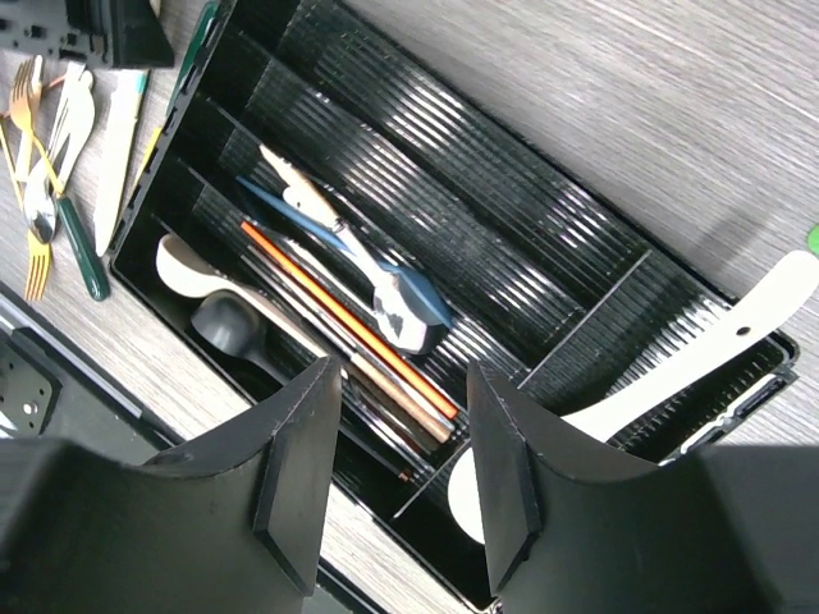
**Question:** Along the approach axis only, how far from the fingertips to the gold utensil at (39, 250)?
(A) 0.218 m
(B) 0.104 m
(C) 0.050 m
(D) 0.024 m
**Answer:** A

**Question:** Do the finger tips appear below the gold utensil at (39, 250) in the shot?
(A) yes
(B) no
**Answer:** A

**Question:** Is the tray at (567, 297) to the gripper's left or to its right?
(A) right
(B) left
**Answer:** A

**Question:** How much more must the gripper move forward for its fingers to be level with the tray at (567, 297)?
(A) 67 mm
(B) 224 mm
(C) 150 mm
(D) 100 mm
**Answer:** D

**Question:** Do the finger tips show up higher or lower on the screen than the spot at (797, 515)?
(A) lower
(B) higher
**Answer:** B

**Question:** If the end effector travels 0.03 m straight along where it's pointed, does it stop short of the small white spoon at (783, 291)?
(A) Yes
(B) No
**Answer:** A

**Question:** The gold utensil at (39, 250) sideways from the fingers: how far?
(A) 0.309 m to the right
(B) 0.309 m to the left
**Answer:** B

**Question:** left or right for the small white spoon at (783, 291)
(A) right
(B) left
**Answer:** A

